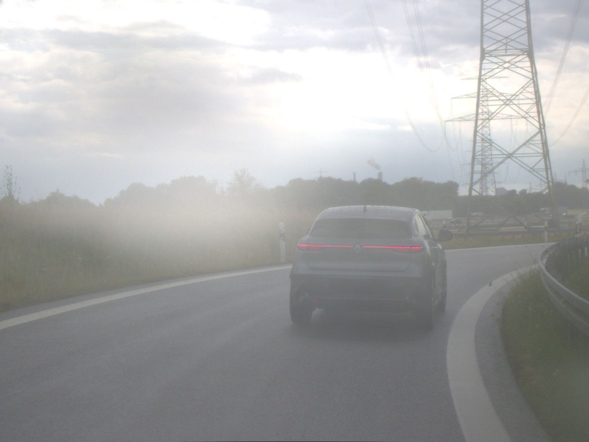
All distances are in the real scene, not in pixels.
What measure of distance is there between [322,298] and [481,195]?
214 centimetres

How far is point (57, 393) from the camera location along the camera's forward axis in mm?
9814

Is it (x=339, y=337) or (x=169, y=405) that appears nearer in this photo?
(x=169, y=405)

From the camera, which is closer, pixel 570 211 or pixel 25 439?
pixel 25 439

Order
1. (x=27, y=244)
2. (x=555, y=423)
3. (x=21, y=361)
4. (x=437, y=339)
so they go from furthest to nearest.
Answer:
(x=27, y=244), (x=437, y=339), (x=21, y=361), (x=555, y=423)

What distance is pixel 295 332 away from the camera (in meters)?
14.5

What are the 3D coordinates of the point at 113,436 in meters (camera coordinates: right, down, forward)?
(-1.17, 1.38, 8.14)

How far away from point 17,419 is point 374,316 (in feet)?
20.7

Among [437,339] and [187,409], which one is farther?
[437,339]

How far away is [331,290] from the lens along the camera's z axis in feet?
47.4

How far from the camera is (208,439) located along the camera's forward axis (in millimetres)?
8111

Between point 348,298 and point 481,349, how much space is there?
165 cm

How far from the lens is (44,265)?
28.4 m

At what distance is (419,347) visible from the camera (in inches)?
561

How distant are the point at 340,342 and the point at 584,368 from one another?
393cm

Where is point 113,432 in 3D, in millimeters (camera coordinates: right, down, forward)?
(-1198, 1385, 8326)

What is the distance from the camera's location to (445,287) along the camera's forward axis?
14.4 metres

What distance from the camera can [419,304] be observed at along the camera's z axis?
14309 millimetres

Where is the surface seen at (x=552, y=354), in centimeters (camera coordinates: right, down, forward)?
(243, 125, 1191)

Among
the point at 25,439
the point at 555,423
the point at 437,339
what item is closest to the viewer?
the point at 25,439

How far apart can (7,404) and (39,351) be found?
10.5 feet

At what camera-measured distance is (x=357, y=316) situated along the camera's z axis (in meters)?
14.4

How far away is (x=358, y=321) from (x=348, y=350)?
0.35 metres
